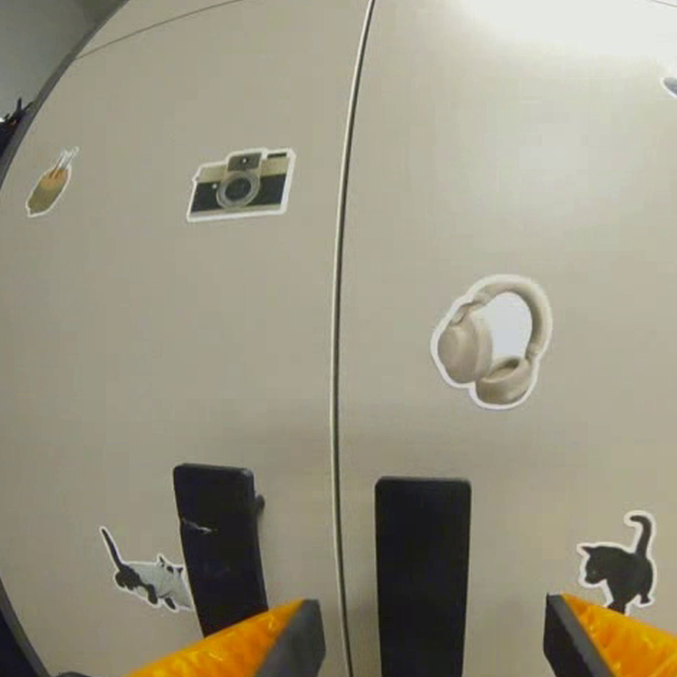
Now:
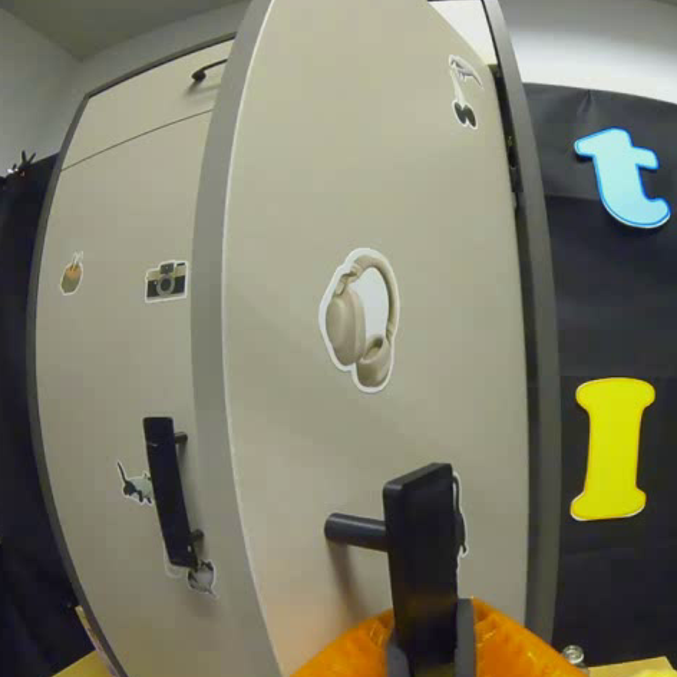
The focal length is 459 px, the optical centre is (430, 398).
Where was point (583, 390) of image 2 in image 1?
hidden
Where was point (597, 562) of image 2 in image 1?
hidden
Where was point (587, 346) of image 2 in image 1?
hidden
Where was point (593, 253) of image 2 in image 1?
hidden
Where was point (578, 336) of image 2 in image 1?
hidden
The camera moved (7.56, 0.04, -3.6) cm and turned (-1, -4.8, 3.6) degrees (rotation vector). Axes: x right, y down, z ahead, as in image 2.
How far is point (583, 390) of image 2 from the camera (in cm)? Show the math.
Same point in image 1: hidden, so can't triangulate
Estimated depth ≈ 42.0 cm
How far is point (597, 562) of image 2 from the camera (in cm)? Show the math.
Same point in image 1: hidden, so can't triangulate
Estimated depth ≈ 43.4 cm
